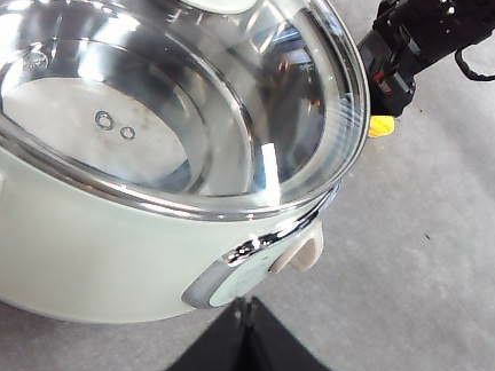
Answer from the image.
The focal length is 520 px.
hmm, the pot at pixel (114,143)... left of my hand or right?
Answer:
left
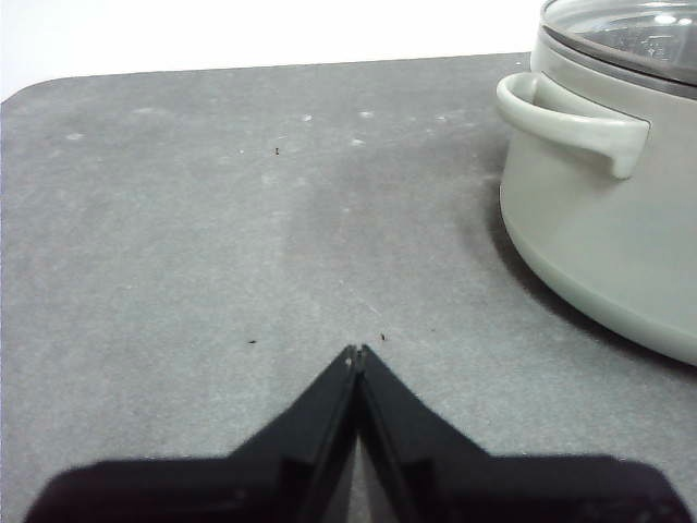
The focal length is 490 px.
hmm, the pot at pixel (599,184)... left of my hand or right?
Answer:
right
